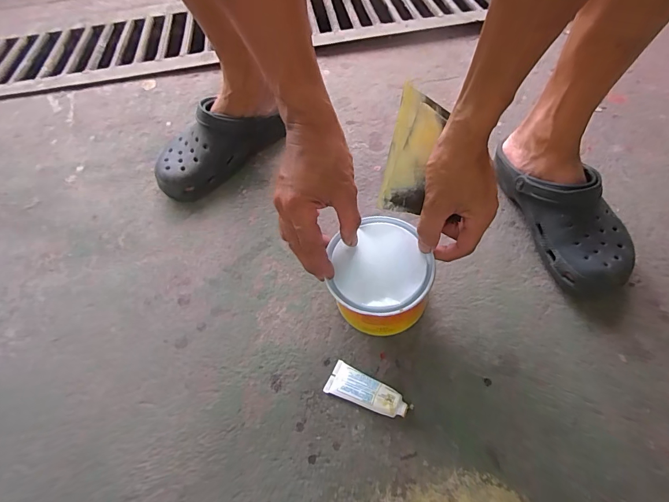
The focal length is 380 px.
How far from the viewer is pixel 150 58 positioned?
0.84m

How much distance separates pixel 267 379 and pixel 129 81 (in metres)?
0.69

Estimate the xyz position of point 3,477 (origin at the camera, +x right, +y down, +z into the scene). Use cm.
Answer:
(-36.4, 25.2, 45.4)

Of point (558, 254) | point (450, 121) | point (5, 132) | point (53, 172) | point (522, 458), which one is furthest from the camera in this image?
point (5, 132)

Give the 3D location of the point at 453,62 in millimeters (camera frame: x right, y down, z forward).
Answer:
(246, -388, 755)

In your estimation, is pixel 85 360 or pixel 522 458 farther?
pixel 85 360

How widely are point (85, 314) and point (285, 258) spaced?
0.28 metres

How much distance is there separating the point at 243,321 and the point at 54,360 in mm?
238

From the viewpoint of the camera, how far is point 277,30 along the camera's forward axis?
309mm

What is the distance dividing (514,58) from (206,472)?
50.0 cm

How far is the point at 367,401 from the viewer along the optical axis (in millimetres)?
419

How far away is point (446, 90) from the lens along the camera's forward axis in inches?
27.60

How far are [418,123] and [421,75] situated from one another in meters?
0.41

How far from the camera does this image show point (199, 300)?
20.83 inches

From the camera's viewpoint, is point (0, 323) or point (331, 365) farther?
point (0, 323)

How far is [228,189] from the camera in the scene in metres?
0.63

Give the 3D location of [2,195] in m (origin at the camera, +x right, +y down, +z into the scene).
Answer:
(-0.541, -0.091, 0.670)

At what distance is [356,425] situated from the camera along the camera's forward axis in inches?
16.67

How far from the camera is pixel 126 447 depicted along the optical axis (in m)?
0.45

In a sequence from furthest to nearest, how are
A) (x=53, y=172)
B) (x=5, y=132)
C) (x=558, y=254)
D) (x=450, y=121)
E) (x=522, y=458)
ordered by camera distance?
(x=5, y=132) > (x=53, y=172) > (x=558, y=254) > (x=522, y=458) > (x=450, y=121)

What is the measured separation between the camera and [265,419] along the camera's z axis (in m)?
0.44

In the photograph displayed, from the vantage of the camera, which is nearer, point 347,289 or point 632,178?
point 347,289

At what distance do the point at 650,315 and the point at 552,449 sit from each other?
0.21m
